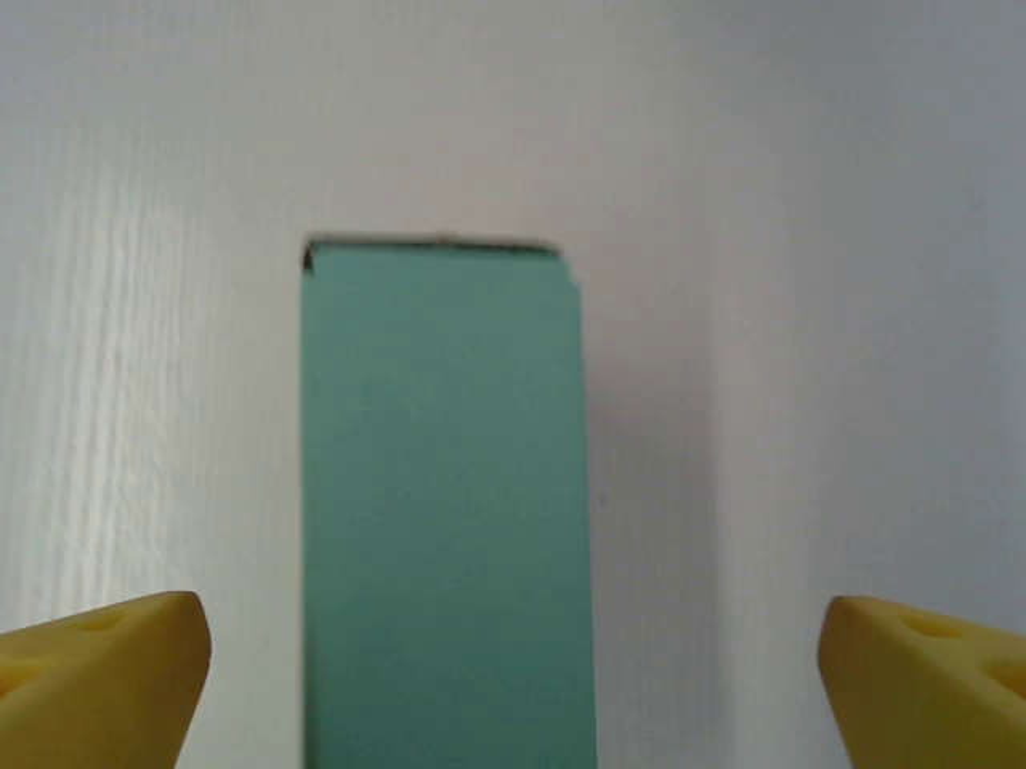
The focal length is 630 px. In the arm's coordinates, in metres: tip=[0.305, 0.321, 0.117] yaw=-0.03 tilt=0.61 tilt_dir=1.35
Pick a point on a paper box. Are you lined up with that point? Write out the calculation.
Paper box: pixel (448, 513)
Where the gripper would land if lowered vertically: (522, 621)
Gap right in the image ≈ -0.012 m
Gap up in the image ≈ 0.017 m
Image right, in the arm's axes = (cos(yaw), sin(yaw)) = (cos(-0.03), sin(-0.03)) = (1.000, -0.030)
Image up, in the arm's axes = (-sin(yaw), cos(yaw)) = (0.030, 1.000)
Move = gap right × image right + gap up × image up = -0.012 × (1.000, -0.030) + 0.017 × (0.030, 1.000) = (-0.011, 0.017) m
Goal = tip + move = (0.305, 0.321) + (-0.011, 0.017) = (0.294, 0.338) m
Distance to move = √((-0.011)² + 0.017²) = 0.02025 m
Lined up (within 0.02 m)? 0.02025 ≥ 0.02, so no
